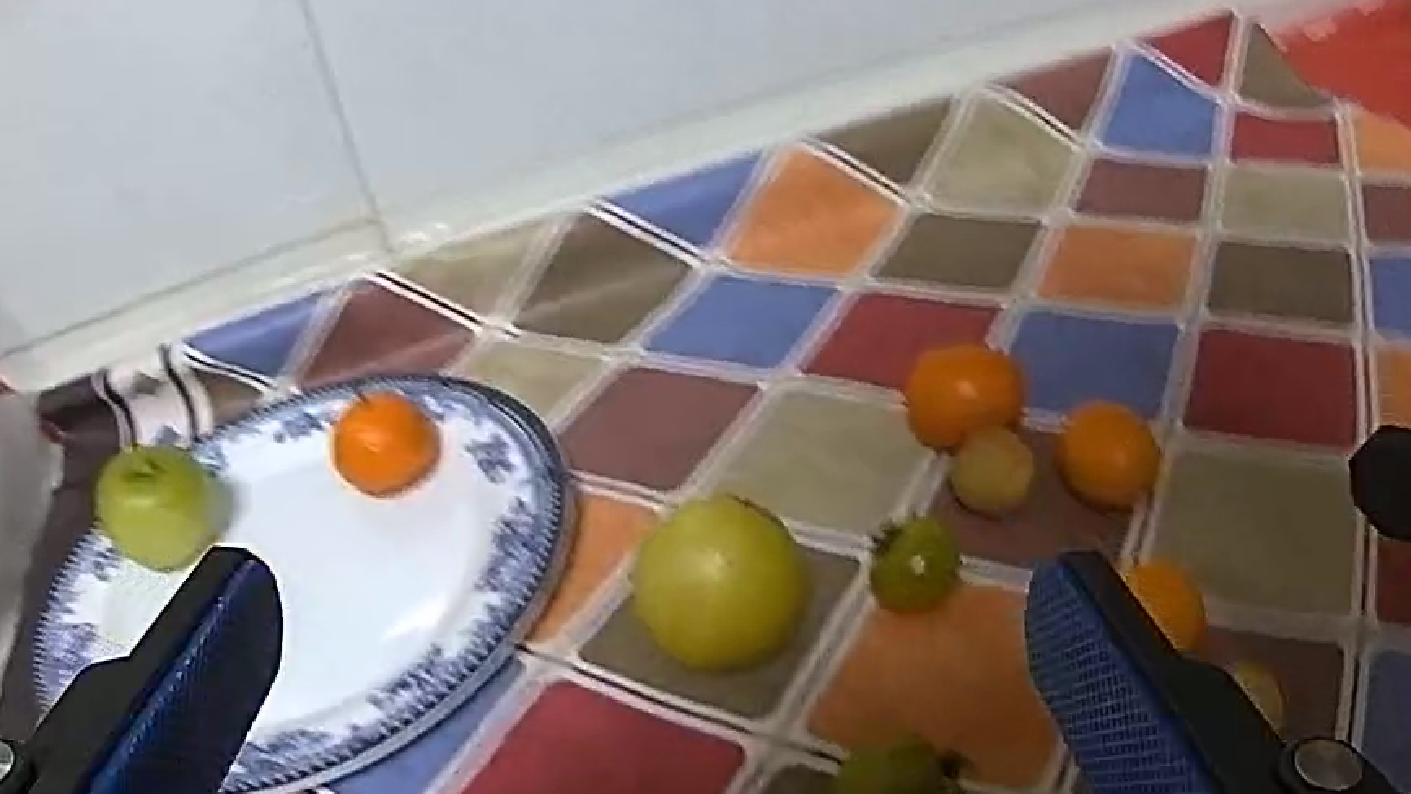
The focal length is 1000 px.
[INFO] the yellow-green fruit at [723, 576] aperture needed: 4.7 cm
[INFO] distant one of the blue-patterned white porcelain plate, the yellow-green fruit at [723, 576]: the blue-patterned white porcelain plate
